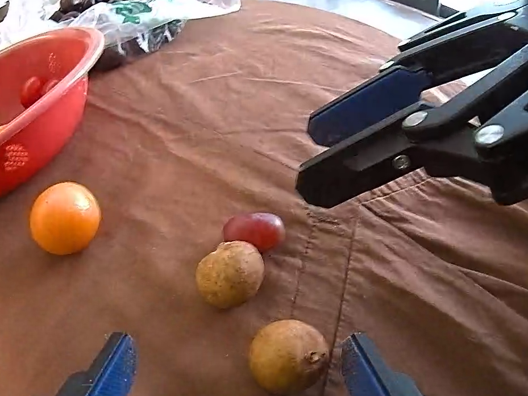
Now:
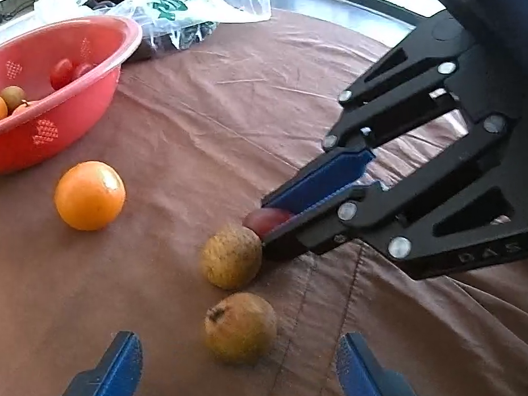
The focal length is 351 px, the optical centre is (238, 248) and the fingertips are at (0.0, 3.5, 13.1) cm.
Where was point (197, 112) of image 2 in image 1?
[171, 116]
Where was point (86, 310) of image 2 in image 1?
[74, 335]
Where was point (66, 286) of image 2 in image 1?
[52, 313]
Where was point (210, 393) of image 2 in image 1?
out of view
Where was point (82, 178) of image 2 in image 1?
[54, 201]
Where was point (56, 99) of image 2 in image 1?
[22, 121]
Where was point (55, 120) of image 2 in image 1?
[24, 142]
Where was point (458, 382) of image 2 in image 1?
[468, 375]
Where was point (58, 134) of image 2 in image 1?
[29, 157]
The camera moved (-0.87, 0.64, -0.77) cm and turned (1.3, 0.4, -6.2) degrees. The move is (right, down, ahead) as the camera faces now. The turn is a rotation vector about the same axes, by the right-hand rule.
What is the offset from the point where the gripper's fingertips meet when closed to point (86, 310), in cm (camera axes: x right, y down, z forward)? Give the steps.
In image 1: (74, 335)
Lens distortion: too large to triangulate
Estimated depth ≈ 14.6 cm
Right of the camera ≈ -6.9 cm
Down from the camera ≈ 2.8 cm
From the fingertips = (right, down, depth) − fingertips = (-6.9, 2.8, 14.6) − (0.0, 3.5, 13.1) = (-6.9, -0.7, 1.5) cm
Between the fingers? no
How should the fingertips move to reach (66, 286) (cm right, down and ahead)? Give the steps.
In image 1: (52, 313)
Lens distortion: too large to triangulate
Estimated depth ≈ 15.3 cm
Right of the camera ≈ -8.2 cm
Down from the camera ≈ 1.8 cm
From the fingertips = (right, down, depth) − fingertips = (-8.2, 1.8, 15.3) − (0.0, 3.5, 13.1) = (-8.2, -1.7, 2.2) cm
Between the fingers? no
